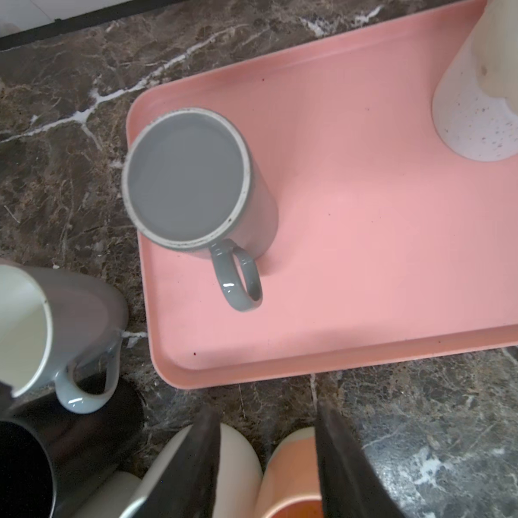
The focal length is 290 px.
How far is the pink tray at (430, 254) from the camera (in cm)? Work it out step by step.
True span ≈ 27.0 cm
Edges: (347, 33), (394, 361)
Span in pixels = sqrt((394 - 347)^2 + (361 - 33)^2) = 331 px
Distance = focal length * true span / span in pixels = 290 * 27.0 / 331 = 23.7 cm
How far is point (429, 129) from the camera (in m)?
0.25
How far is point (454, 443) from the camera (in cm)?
23.4
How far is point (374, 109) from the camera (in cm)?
26.0
